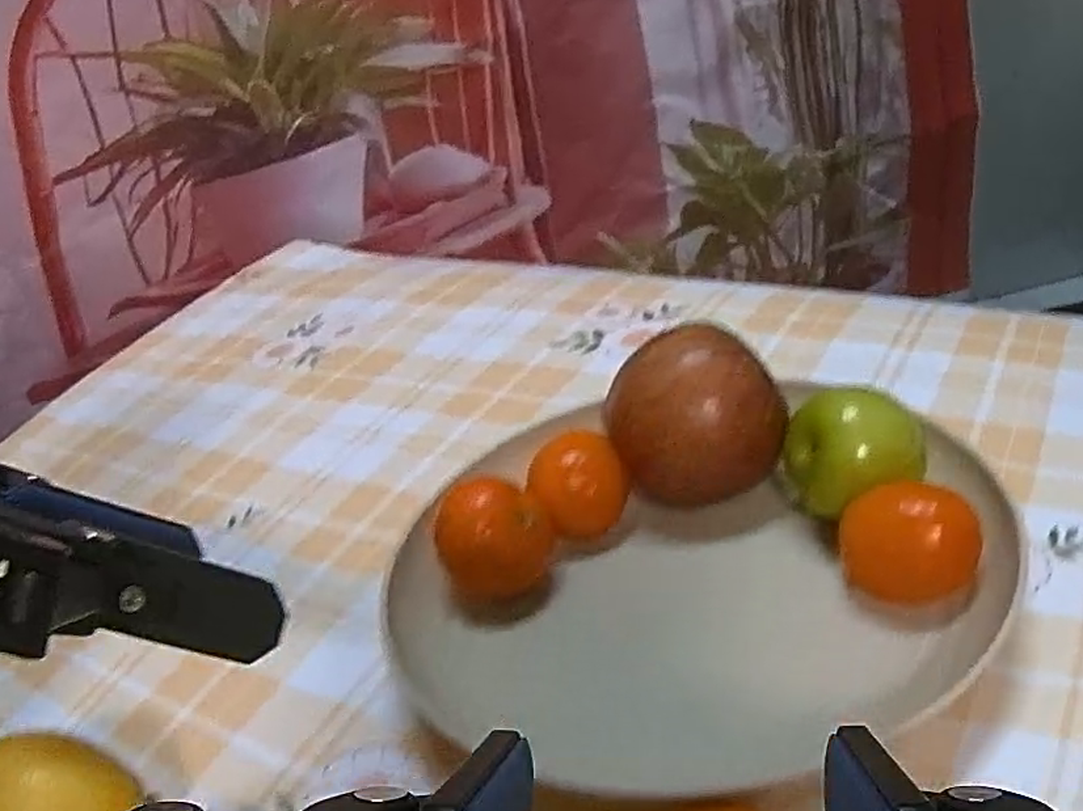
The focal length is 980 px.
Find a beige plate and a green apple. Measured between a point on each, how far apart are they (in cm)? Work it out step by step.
Beige plate: at (698, 654), depth ≈ 29.1 cm
Green apple: at (851, 440), depth ≈ 30.4 cm
Offset in the image plane ≈ 8.1 cm
Depth offset = 30.4 − 29.1 = 1.3 cm
Straight-line distance = √(offset in the image plane² + depth offset²) = √(8.1² + 1.3²) = 8.2 cm
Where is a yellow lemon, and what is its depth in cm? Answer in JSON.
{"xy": [28, 795], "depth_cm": 21.3}
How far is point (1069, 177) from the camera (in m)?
1.415
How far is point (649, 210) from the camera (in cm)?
87.1
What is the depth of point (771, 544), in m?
0.325
